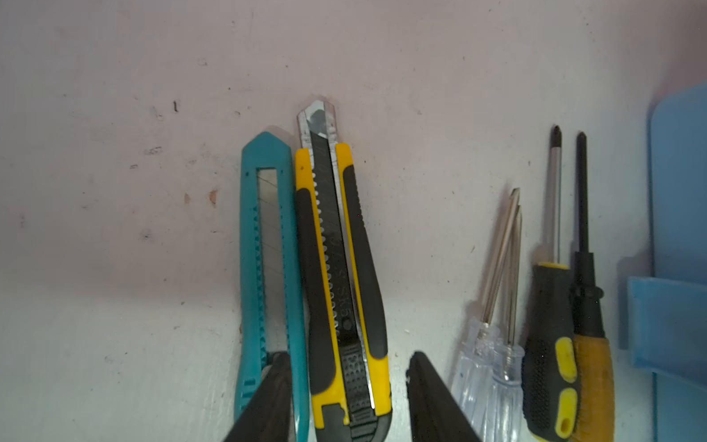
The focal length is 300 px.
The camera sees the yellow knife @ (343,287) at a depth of 5.8 inches.
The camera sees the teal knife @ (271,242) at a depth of 5.8 inches.
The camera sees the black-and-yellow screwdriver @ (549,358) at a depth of 6.2 inches.
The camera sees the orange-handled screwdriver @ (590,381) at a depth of 6.4 inches.
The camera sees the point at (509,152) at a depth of 6.8 inches.
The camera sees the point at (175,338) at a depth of 5.8 inches.
